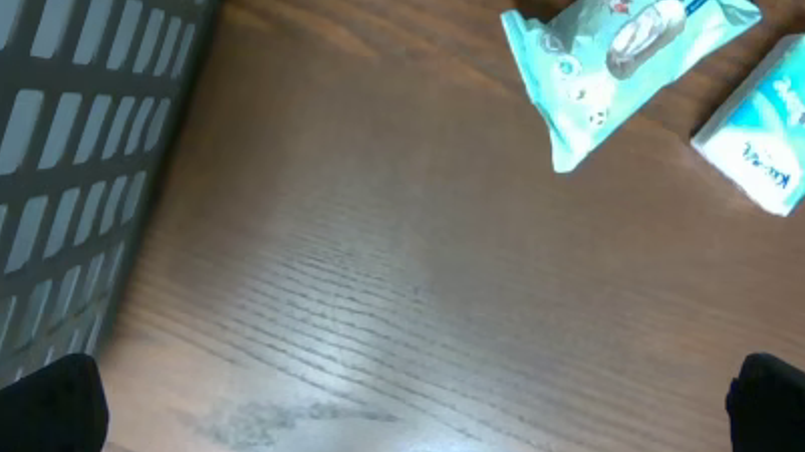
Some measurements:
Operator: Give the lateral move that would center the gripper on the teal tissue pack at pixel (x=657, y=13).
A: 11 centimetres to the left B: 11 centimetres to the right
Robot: B
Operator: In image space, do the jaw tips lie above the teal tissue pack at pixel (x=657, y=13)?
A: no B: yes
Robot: A
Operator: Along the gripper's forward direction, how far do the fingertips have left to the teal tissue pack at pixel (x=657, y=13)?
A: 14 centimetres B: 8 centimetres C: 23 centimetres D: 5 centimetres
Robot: C
